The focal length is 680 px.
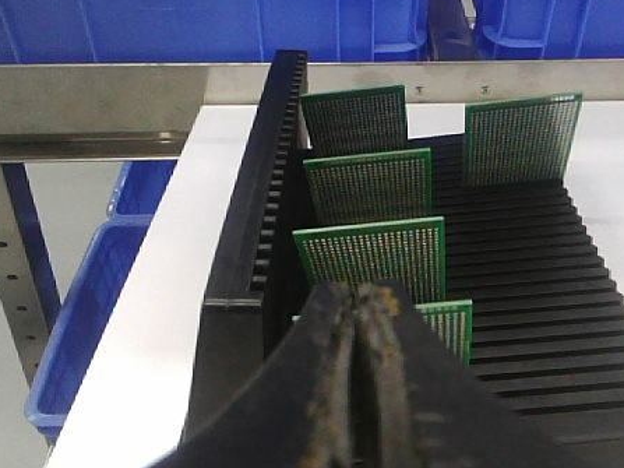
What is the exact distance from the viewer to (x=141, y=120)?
60.3 centimetres

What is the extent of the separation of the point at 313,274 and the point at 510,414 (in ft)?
0.714

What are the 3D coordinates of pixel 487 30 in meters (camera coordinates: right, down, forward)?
(0.151, -0.174, 0.568)

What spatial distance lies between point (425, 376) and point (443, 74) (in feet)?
1.673

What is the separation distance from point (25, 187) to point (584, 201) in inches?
25.71

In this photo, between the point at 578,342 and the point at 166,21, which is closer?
the point at 578,342

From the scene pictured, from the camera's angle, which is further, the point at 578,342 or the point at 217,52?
the point at 217,52

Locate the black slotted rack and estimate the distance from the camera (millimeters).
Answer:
(563, 284), 328 millimeters

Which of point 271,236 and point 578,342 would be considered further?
point 578,342

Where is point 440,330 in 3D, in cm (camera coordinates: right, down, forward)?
(4.6, 3.4, 24.7)

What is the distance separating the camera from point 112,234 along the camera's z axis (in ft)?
3.263

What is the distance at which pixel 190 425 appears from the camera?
0.810ft

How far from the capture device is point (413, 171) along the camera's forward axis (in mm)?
324

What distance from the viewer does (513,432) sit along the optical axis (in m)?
0.072

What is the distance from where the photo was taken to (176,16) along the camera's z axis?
1.798 ft

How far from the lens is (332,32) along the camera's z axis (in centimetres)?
55.2

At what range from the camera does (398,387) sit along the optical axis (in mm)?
86

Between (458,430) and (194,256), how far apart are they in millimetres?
357
